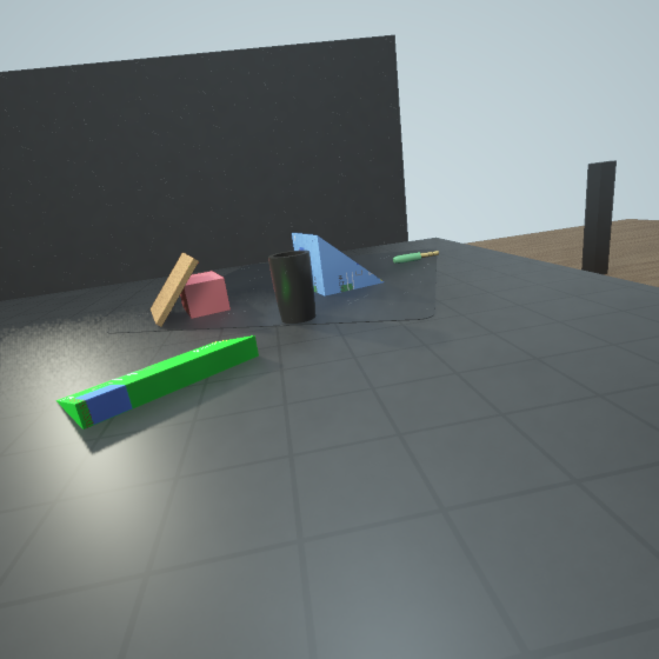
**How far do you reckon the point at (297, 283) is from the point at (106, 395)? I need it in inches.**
7.4

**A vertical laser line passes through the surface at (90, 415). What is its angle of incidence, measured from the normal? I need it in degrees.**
90

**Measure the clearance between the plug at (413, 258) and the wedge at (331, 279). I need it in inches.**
2.8

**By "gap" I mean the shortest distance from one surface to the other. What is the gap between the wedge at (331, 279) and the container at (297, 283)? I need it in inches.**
2.5

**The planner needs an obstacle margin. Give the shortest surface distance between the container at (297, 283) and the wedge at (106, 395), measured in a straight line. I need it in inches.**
2.5

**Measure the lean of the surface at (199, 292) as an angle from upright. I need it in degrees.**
0

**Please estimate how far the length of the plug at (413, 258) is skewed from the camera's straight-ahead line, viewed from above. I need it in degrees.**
80

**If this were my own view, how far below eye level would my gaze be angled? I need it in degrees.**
18

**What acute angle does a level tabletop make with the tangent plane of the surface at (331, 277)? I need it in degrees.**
90

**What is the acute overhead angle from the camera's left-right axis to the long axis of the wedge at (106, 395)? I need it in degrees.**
45

